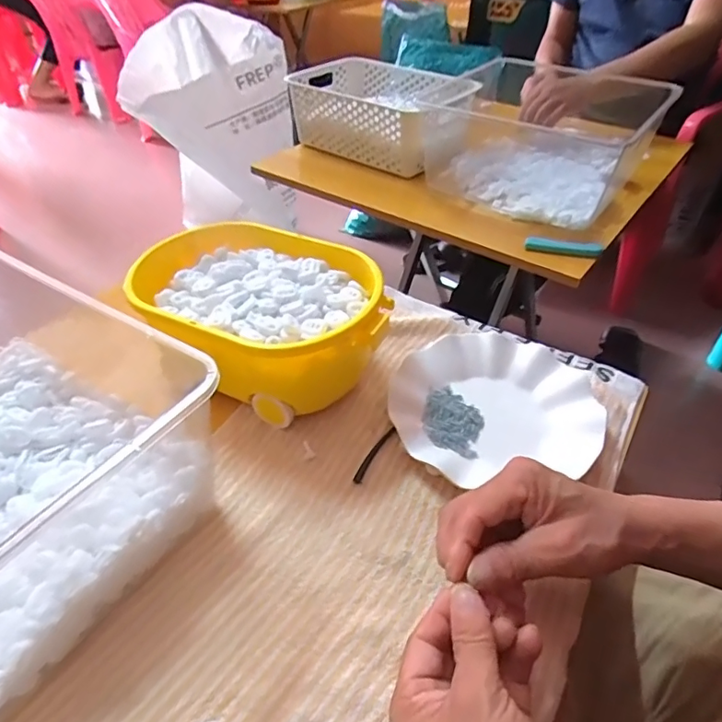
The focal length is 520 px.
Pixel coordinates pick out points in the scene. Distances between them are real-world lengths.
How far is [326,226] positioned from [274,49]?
57.0 cm

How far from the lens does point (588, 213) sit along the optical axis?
0.733 metres

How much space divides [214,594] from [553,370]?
1.167 ft

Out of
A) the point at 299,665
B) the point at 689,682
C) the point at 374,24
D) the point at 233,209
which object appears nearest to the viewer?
the point at 299,665

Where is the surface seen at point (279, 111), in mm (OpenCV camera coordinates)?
(-204, -624, 1306)

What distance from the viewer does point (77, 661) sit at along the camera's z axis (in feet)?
1.098

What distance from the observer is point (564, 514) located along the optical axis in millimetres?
304

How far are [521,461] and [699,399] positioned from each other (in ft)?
3.923

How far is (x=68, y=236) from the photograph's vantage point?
2.057 m

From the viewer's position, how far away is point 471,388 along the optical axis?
1.648ft

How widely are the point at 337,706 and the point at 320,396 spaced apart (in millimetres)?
230

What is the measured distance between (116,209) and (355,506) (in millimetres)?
2104

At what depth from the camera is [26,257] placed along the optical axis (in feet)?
5.929

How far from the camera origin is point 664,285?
5.583 feet

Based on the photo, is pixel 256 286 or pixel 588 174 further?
pixel 588 174

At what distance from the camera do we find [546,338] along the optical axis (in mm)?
1363

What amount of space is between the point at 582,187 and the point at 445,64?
83.5 centimetres

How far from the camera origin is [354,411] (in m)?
0.493

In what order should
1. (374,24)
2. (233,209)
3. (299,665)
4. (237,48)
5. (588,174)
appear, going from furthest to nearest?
(374,24), (233,209), (237,48), (588,174), (299,665)

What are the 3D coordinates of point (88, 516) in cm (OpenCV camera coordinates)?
(-17.6, 10.0, 33.6)

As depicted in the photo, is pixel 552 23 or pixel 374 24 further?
pixel 374 24

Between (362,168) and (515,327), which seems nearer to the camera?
(362,168)

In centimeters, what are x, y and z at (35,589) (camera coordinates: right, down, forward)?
(-19.7, 13.9, 31.6)
